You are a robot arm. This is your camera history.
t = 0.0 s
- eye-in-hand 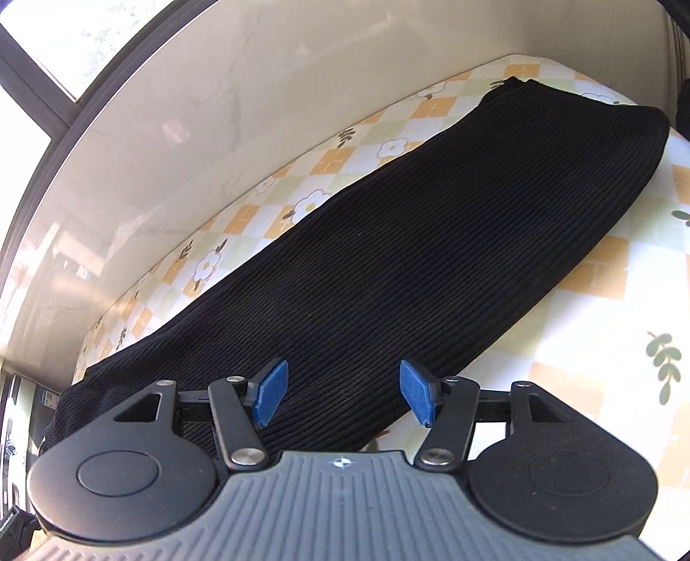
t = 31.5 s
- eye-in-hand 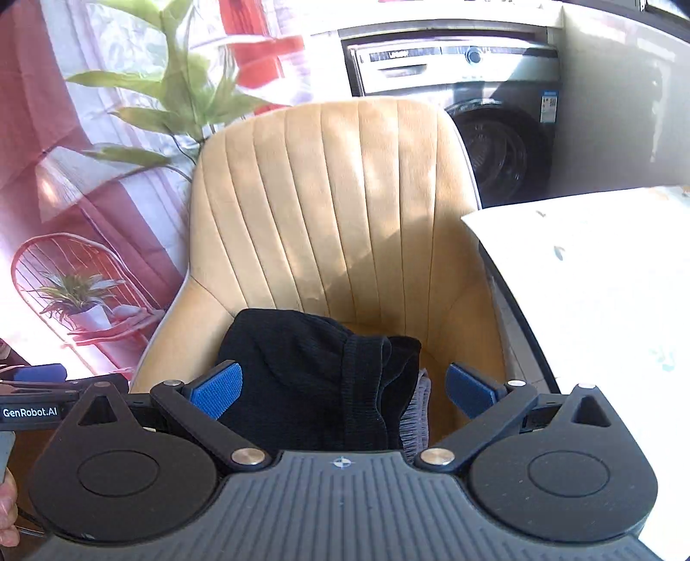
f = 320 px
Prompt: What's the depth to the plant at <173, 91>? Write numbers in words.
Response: Fifteen inches

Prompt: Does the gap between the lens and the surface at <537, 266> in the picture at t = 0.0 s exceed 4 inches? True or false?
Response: True

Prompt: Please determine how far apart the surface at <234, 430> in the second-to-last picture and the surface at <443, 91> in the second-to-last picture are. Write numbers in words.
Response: Eighteen inches

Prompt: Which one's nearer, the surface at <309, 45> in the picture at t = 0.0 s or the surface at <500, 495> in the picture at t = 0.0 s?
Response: The surface at <500, 495> in the picture at t = 0.0 s

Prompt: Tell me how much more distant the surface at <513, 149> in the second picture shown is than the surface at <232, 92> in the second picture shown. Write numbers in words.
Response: Twelve inches

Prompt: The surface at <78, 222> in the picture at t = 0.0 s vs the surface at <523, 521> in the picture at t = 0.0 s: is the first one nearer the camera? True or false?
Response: False

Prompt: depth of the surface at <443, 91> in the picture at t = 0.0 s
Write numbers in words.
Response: Fifteen inches

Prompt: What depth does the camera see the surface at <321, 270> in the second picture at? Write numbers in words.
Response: Twenty inches

